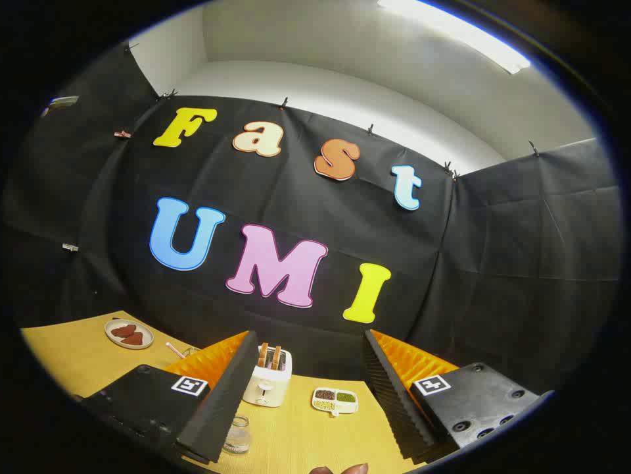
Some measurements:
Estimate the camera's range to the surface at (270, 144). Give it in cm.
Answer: 88.6 centimeters
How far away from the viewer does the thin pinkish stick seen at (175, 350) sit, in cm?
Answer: 42.5 centimeters
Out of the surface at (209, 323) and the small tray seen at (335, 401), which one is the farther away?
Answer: the surface at (209, 323)
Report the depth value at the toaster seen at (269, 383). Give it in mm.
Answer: 399 millimeters
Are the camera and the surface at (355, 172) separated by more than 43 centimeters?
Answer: yes
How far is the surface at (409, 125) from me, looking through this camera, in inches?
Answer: 51.1 inches
